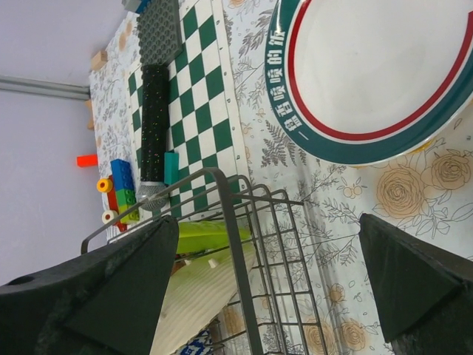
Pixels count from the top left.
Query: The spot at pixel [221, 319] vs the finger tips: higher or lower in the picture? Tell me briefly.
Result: In the picture, the spot at pixel [221, 319] appears lower than the finger tips.
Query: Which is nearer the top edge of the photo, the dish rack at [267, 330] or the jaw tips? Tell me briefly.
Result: The jaw tips are closer to the top edge than the dish rack at [267, 330].
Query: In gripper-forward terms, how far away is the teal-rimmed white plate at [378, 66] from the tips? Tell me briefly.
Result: 16.2 centimetres ahead.
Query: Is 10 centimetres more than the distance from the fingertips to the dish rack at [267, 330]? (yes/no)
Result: No
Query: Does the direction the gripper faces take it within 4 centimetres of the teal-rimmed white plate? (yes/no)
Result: No
